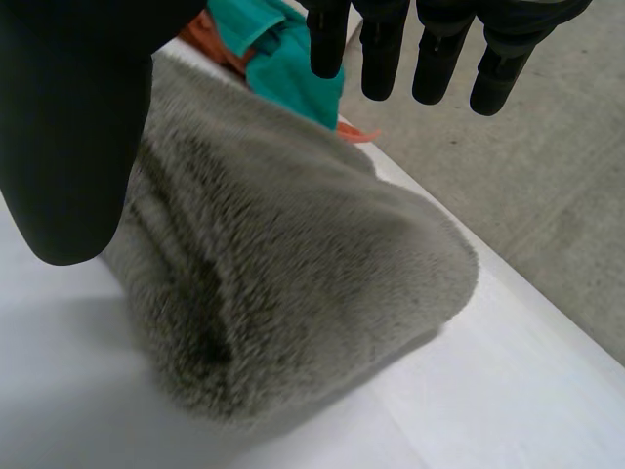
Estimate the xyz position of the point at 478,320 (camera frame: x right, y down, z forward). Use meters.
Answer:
(0.141, 0.075, 0.320)

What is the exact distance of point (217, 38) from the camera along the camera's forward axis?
0.493m

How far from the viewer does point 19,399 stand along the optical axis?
114 mm

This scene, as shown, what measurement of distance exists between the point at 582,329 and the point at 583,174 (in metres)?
0.234

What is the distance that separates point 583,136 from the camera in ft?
1.914

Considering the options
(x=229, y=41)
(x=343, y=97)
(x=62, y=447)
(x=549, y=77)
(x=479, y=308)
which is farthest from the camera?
(x=343, y=97)

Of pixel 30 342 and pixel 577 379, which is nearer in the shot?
pixel 30 342

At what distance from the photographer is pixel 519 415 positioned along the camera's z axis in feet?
0.780

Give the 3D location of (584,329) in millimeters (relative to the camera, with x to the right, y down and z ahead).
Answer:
(409, 146, 566)

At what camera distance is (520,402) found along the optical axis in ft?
0.827

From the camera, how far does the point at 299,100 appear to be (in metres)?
0.499

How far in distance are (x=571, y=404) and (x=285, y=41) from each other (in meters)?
0.487

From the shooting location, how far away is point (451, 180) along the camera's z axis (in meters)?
0.712

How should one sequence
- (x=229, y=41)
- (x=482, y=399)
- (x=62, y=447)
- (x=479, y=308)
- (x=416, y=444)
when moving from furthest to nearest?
(x=229, y=41) → (x=479, y=308) → (x=482, y=399) → (x=416, y=444) → (x=62, y=447)

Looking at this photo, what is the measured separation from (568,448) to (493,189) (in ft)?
1.639

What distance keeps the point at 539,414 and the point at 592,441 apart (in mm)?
53

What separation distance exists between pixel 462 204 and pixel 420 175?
0.103 metres

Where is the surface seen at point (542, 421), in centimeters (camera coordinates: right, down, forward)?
(15.2, 12.4, 24.9)

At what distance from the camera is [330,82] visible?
51.2 centimetres

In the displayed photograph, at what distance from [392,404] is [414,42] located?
0.778 metres

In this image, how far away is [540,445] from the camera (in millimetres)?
225

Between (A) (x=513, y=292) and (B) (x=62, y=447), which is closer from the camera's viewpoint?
(B) (x=62, y=447)

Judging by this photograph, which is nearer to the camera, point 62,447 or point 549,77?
point 62,447
